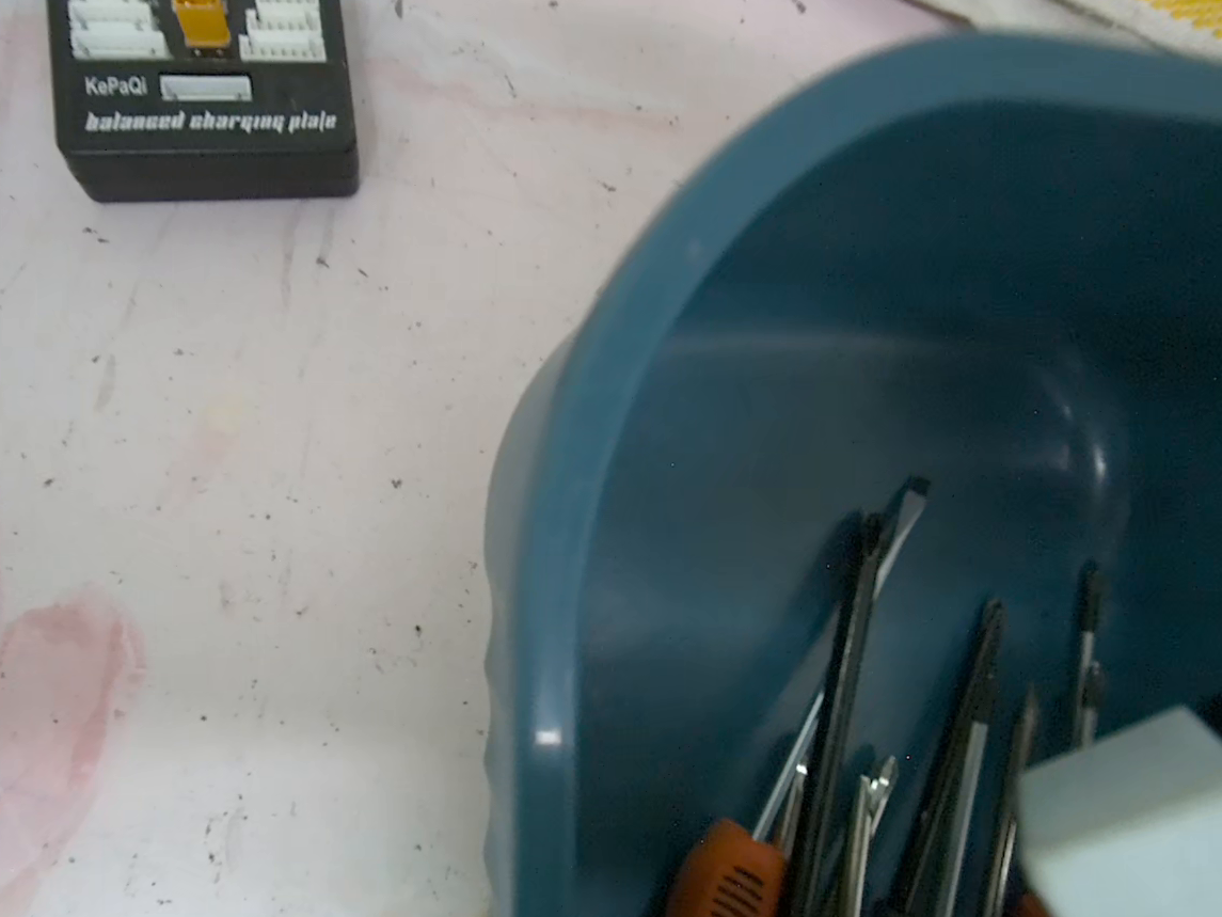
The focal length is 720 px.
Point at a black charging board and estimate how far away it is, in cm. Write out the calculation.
Pixel: (195, 32)
Endpoints: (52, 72), (347, 65)
Size in pixels = √((347 - 52)² + (72 - 65)²) = 295 px
Actual size ≈ 6.9 cm
Distance from the camera = focal length · actual size / size in pixels = 720 · 6.9 / 295 = 16.8 cm
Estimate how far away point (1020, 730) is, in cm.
16.1
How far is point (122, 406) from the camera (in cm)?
17.9
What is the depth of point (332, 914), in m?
0.171
